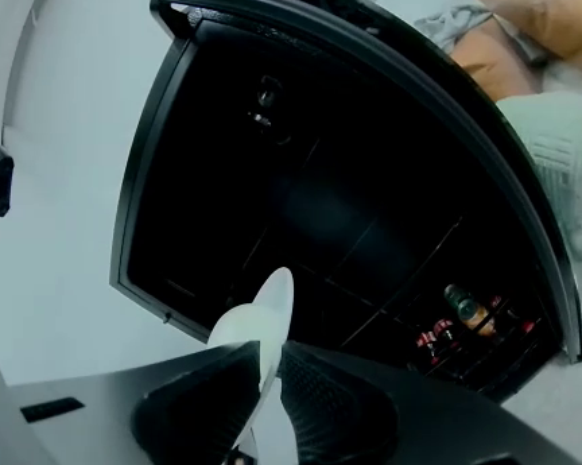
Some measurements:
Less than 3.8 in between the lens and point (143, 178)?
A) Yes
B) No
B)
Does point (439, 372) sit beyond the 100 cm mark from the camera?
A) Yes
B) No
B)
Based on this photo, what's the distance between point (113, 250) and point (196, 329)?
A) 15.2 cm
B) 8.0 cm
A)
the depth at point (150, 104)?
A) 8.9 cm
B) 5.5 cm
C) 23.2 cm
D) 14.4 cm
D)
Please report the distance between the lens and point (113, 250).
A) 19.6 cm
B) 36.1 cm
A)
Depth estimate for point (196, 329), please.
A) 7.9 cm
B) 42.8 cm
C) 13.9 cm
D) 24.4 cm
D)
